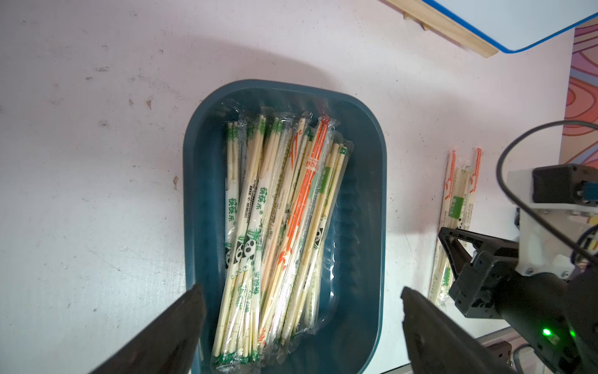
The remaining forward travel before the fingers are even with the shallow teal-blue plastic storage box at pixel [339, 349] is 2.3 inches.
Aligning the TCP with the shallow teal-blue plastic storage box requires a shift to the right.
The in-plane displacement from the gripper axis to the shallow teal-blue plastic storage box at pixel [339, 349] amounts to 1.6 inches to the right and 6.0 inches down.
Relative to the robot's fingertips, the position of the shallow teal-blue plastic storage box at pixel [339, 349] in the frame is lower.
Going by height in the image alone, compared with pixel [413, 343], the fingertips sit higher.
